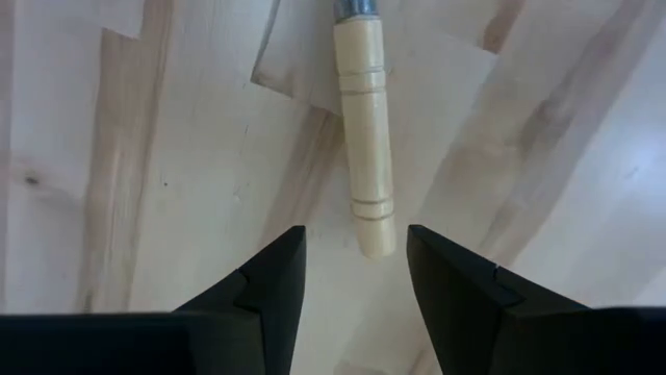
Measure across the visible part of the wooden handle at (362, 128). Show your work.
Actual size ≈ 1.7 cm
Edges: (343, 130), (388, 127)
Size in the image = sqrt((388 - 343)^2 + (130 - 127)^2) = 45 px
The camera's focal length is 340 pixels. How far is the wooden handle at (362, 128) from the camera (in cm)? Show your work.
Depth = focal length * actual size / size in the image = 340 * 1.7 / 45 = 12.8 cm
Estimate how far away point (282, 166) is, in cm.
14.8
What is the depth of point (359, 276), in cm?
17.0
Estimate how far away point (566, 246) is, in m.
0.166
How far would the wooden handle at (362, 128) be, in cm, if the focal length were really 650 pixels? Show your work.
Depth = focal length * actual size / size in the image = 650 * 1.7 / 45 = 24.6 cm
